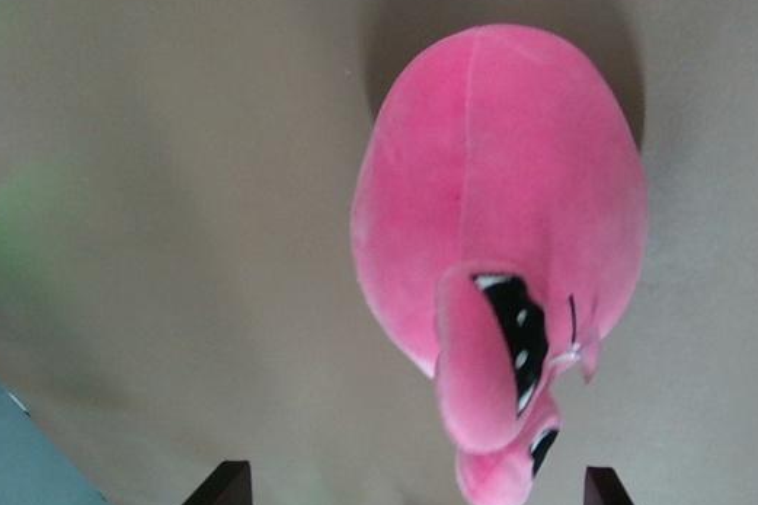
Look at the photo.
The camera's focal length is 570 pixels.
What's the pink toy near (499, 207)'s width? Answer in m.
approx. 0.137 meters
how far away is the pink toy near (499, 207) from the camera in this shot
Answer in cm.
approx. 20.6 centimeters
